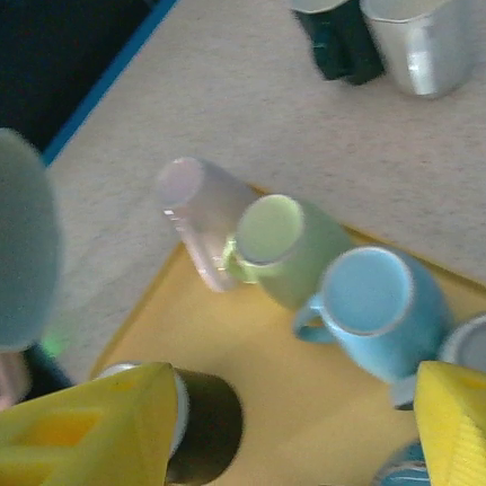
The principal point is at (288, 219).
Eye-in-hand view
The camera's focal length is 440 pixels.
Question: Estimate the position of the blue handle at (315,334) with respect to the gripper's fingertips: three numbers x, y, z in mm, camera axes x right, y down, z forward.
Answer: [20, 55, 252]

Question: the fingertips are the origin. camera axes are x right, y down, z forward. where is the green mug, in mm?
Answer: [-4, -19, 206]

